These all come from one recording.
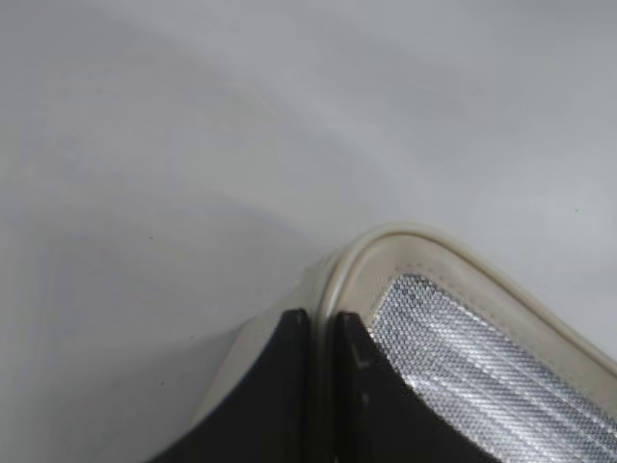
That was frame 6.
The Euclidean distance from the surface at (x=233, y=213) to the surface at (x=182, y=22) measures 12.4 cm.
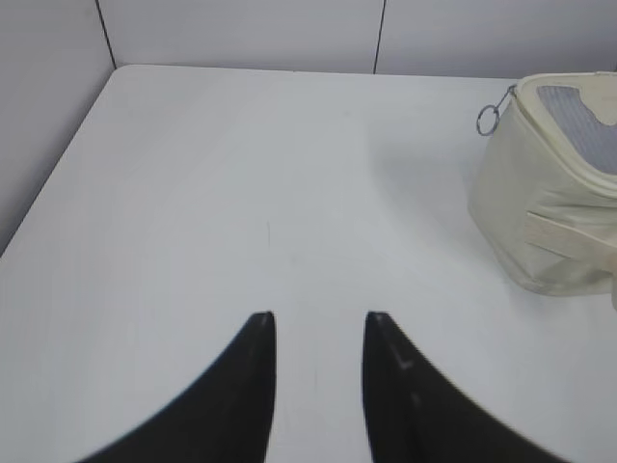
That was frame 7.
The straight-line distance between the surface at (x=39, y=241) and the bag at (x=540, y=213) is 44.5 cm.
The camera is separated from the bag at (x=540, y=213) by 37.8 cm.
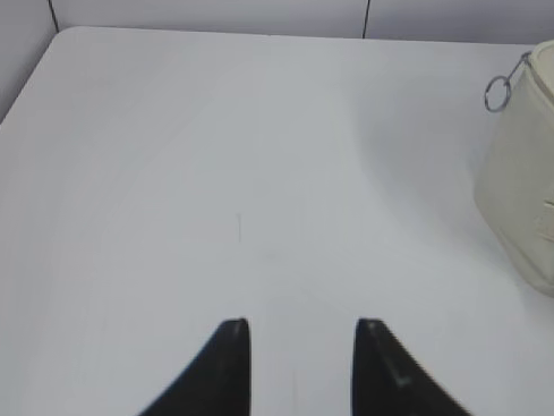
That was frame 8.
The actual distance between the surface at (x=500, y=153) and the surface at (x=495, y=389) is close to 17.5 cm.
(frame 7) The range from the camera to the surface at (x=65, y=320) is 39.4 cm.
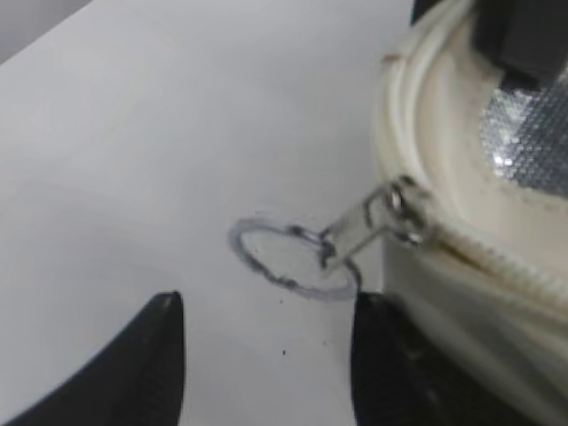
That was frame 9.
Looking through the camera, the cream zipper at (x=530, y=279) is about 7.4 cm away.
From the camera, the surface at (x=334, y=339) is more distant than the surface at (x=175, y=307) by 10.3 cm.
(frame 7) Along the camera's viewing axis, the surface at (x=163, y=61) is 70.7 cm out.
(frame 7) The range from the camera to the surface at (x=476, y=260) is 45.3 cm.
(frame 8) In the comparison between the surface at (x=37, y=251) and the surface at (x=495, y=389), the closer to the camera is the surface at (x=495, y=389).
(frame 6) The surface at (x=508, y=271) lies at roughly 29.3 cm from the camera.
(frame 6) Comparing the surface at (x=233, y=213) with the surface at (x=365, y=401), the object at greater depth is the surface at (x=233, y=213).
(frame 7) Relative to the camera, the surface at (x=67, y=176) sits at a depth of 51.8 cm.
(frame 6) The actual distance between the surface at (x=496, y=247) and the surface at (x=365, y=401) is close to 24.4 cm.
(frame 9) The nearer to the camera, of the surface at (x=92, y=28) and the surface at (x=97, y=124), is the surface at (x=97, y=124).
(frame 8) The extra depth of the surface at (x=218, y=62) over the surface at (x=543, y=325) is 23.4 cm.
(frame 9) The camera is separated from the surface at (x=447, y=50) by 9.3 cm.
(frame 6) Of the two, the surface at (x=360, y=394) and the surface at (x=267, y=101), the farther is the surface at (x=267, y=101).
